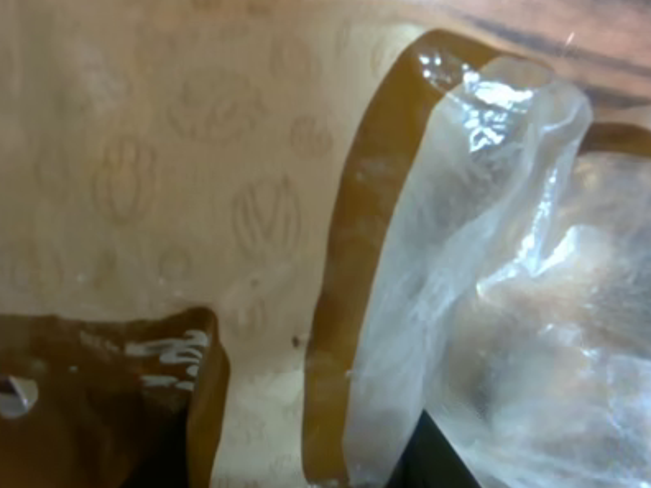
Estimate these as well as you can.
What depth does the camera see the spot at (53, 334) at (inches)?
3.4 in
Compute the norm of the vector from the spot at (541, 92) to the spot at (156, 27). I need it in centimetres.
6.0 cm
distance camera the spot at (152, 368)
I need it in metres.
0.089 m
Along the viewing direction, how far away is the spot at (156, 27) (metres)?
0.074 m
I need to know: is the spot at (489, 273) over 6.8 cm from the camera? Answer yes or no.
Yes
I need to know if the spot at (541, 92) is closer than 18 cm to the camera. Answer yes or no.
Yes
